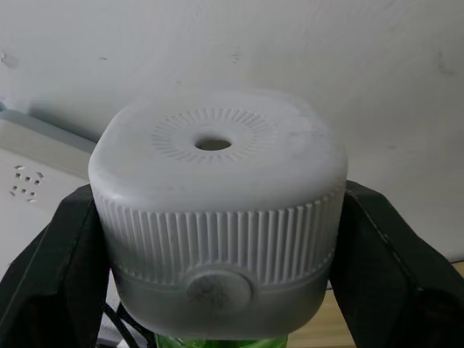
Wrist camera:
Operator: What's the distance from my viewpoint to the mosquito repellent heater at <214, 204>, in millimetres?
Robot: 62 millimetres.
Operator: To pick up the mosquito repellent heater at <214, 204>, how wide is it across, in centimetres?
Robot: 5 centimetres.
